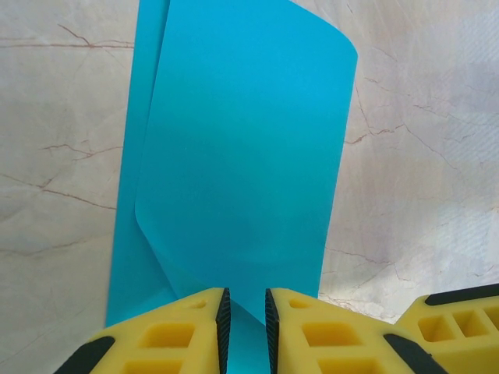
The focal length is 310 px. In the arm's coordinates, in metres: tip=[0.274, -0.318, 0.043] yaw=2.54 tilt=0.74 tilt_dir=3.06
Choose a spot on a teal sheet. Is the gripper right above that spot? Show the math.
Teal sheet: pixel (242, 156)
Going straight down, the gripper lands at: (206, 279)
Gap right in the image ≈ 0.015 m
Gap up in the image ≈ 0.045 m
Image right, in the arm's axes = (cos(yaw), sin(yaw)) = (cos(2.54), sin(2.54)) = (-0.824, 0.566)
Image up, in the arm's axes = (-sin(yaw), cos(yaw)) = (-0.566, -0.824)
Move = gap right · image right + gap up · image up = 0.015 · (-0.824, 0.566) + 0.045 · (-0.566, -0.824) = (-0.038, -0.029) m
New position = tip + move = (0.274, -0.318) + (-0.038, -0.029) = (0.236, -0.347) m
Length of the move = √((-0.038)² + (-0.029)²) = 0.048 m
Lined up (within 0.02 m)? 0.048 ≥ 0.02, so no
